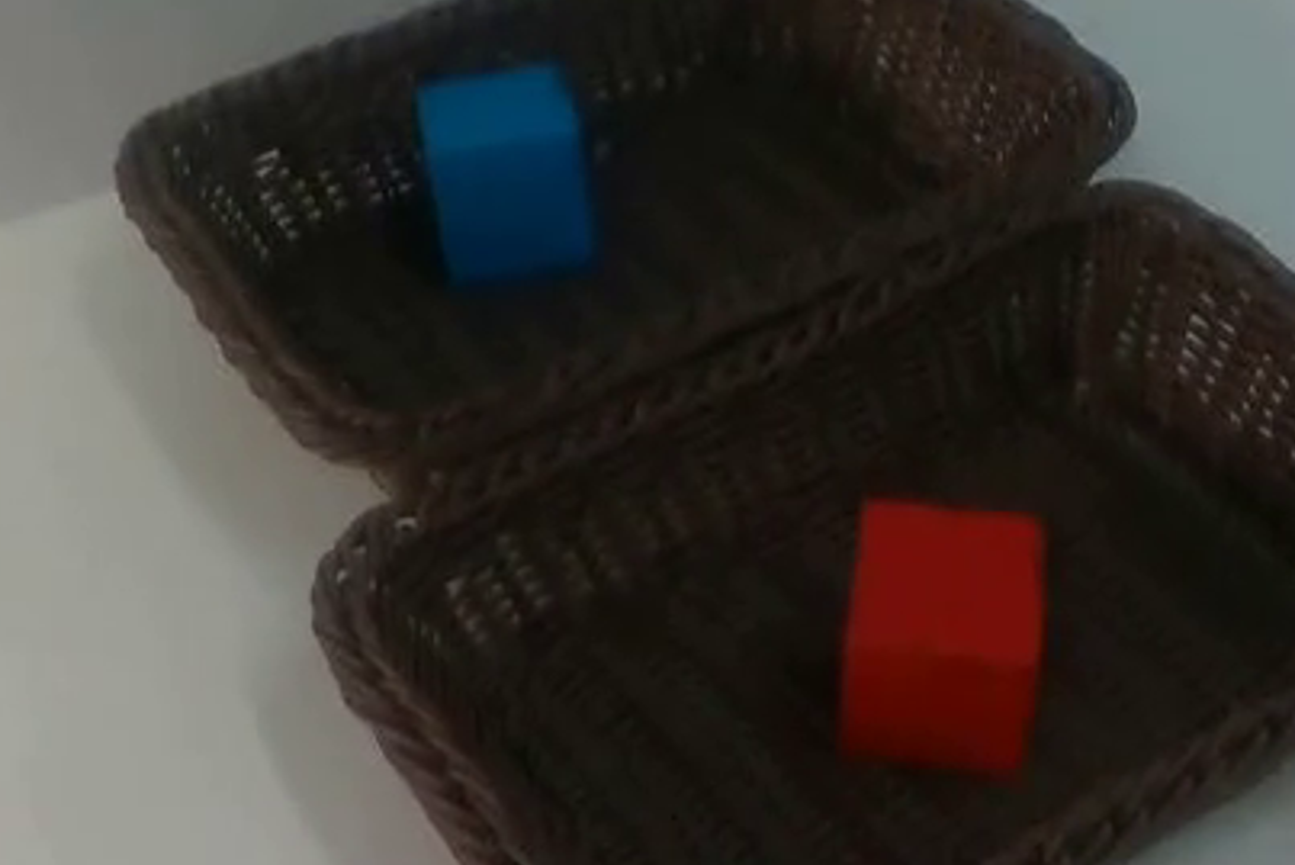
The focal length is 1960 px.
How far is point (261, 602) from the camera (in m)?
0.59
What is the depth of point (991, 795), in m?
0.52
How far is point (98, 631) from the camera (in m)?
0.58
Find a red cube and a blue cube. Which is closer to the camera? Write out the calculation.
Red cube: at (943, 635), depth ≈ 49.1 cm
Blue cube: at (502, 172), depth ≈ 63.0 cm
Comparison: 49.1 < 63.0
Closer: red cube
